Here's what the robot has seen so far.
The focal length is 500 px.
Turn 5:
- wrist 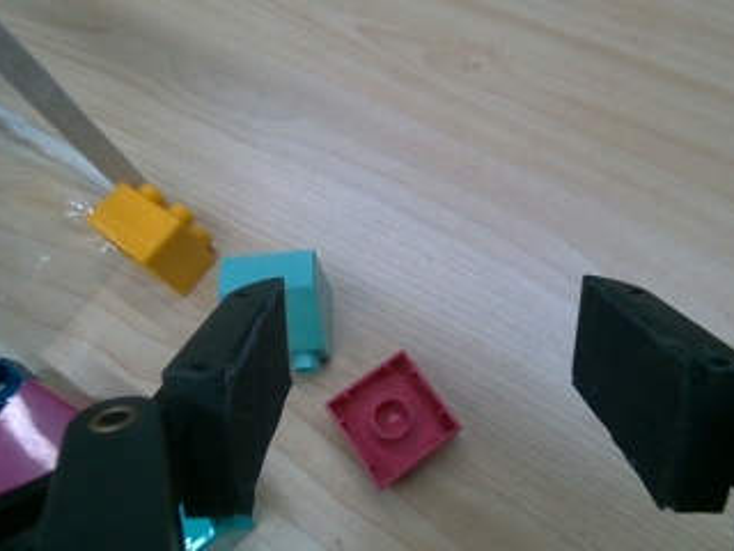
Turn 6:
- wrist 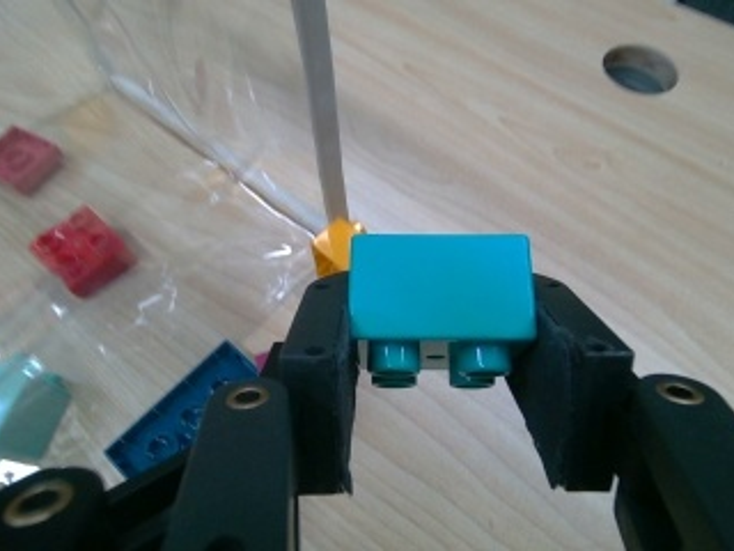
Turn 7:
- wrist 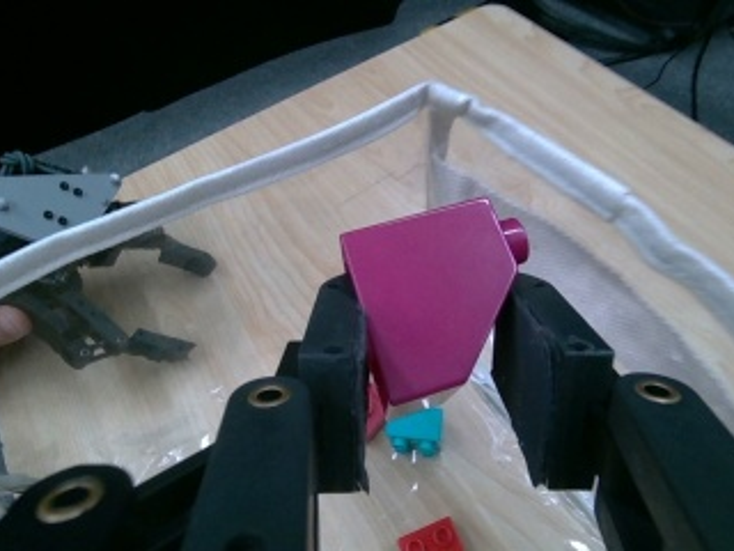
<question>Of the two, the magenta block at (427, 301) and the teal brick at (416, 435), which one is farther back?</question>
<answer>I'd go with the teal brick.</answer>
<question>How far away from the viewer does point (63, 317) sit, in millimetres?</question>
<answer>It's about 308mm away.</answer>
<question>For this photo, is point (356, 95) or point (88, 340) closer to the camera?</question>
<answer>I'd say point (88, 340).</answer>
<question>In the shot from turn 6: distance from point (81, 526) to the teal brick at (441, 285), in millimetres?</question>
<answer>They're about 62mm apart.</answer>
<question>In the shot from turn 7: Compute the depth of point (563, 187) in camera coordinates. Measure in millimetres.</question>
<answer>153mm.</answer>
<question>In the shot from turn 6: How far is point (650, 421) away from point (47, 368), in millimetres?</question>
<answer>Close to 249mm.</answer>
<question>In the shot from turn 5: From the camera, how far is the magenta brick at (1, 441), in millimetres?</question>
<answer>It's roughly 148mm from the lens.</answer>
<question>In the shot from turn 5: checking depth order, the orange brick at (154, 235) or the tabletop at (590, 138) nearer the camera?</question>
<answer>The orange brick is closer to the camera.</answer>
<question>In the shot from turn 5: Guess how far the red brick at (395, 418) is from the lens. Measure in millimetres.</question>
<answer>162mm from the camera.</answer>
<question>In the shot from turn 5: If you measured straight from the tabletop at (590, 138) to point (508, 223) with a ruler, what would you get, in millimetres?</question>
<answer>My estimate is 55mm.</answer>
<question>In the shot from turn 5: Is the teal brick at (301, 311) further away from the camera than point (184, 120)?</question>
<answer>No.</answer>
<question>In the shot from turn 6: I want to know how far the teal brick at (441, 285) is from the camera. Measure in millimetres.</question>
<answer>Maybe 90mm.</answer>
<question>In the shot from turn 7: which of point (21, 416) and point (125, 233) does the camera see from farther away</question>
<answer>Point (21, 416) is the more distant one.</answer>
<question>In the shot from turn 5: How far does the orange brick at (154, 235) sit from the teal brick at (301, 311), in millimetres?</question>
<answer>About 58mm, straight-line.</answer>
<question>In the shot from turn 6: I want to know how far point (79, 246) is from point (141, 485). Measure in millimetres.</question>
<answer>They're about 208mm apart.</answer>
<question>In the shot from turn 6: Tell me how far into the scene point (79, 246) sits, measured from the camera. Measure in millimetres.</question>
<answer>Point (79, 246) sits about 237mm away.</answer>
